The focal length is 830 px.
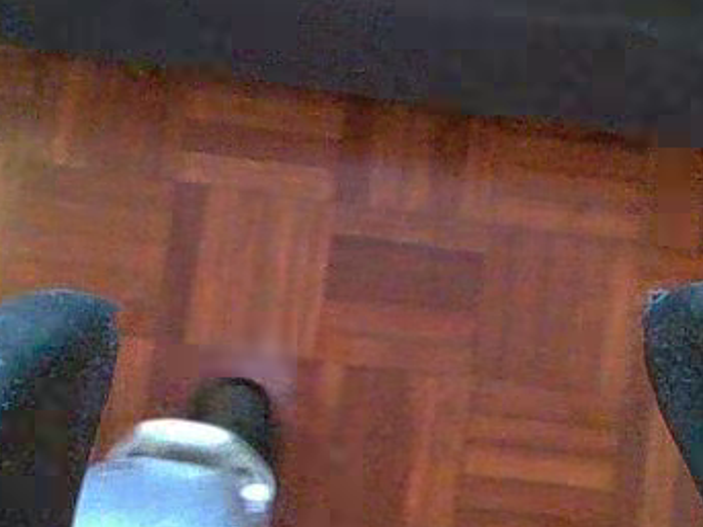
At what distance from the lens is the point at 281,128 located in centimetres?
69.3

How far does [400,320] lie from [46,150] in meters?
0.326

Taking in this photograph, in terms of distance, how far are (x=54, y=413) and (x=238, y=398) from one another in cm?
59.4

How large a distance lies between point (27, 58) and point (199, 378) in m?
0.301

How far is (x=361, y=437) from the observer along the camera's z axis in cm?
67.9

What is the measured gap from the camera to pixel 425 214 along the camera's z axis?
69.2 centimetres

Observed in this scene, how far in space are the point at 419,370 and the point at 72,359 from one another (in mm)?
610

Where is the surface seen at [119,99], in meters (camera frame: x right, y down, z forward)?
(-0.192, -0.136, 0.687)

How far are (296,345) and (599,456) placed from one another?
0.886 feet

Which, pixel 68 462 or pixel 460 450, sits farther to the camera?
pixel 460 450

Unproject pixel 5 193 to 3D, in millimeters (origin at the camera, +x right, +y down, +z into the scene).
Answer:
(-284, -57, 680)

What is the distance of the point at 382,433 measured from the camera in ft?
2.229

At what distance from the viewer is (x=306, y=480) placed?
2.218 ft

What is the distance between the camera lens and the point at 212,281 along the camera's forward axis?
0.684m

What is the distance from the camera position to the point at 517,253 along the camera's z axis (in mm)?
693

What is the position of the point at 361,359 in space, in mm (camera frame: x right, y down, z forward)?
(9, 80, 683)

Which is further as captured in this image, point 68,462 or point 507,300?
point 507,300

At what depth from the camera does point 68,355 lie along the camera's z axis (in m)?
0.085

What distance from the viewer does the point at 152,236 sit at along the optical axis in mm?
684

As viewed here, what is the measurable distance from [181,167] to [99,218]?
8.0 centimetres
